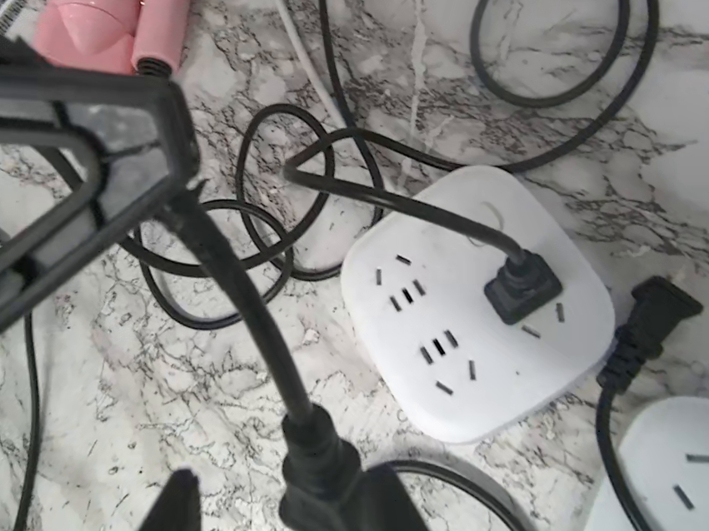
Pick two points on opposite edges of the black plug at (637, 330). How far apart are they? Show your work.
True size: about 4.3 cm
Edges: (600, 370), (679, 288)
Size in pixels = sqrt((679 - 600)^2 + (370 - 288)^2) = 114 px
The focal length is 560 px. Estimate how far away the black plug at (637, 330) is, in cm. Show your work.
Distance = focal length * true size / size in pixels = 560 * 4.3 / 114 = 21.1 cm
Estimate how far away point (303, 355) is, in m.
0.299
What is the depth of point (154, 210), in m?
0.086
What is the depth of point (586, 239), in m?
0.264
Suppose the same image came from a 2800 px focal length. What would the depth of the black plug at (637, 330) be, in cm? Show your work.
Distance = focal length * true size / size in pixels = 2800 * 4.3 / 114 = 105.6 cm
